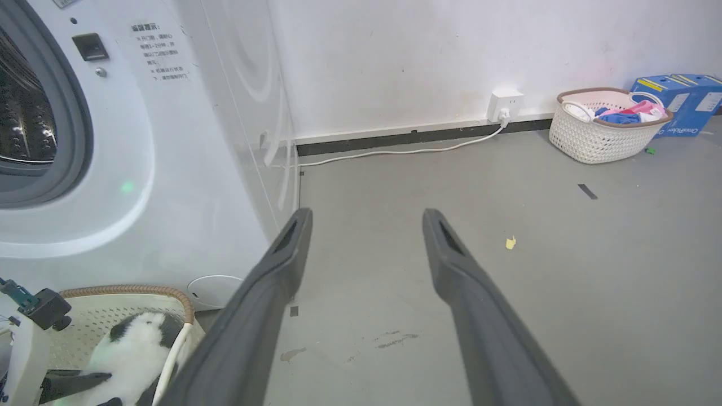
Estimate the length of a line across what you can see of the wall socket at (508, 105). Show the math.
True span ≈ 11.5 cm
Edges: (488, 105), (521, 105)
Span in pixels = 521 - 488 = 33 px
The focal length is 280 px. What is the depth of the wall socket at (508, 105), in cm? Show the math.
Depth = focal length * true span / span in pixels = 280 * 11.5 / 33 = 97.6 cm
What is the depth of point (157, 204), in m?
0.362
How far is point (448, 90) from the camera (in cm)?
92.9
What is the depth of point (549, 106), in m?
1.011
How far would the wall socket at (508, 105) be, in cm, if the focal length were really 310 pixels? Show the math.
Depth = focal length * true span / span in pixels = 310 * 11.5 / 33 = 108.0 cm
